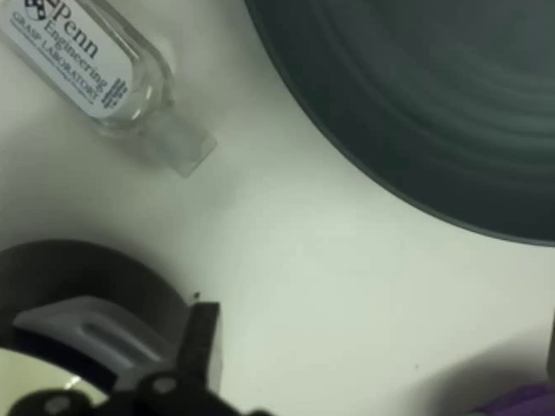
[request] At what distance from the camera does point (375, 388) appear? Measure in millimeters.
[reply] Around 276 millimeters
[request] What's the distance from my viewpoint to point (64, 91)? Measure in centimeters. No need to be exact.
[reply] Around 21 centimeters
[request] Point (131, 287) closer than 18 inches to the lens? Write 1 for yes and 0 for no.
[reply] 1
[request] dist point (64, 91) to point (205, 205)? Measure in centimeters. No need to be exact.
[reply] Around 7 centimeters
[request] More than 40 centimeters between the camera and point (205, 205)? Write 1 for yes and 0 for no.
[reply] 0
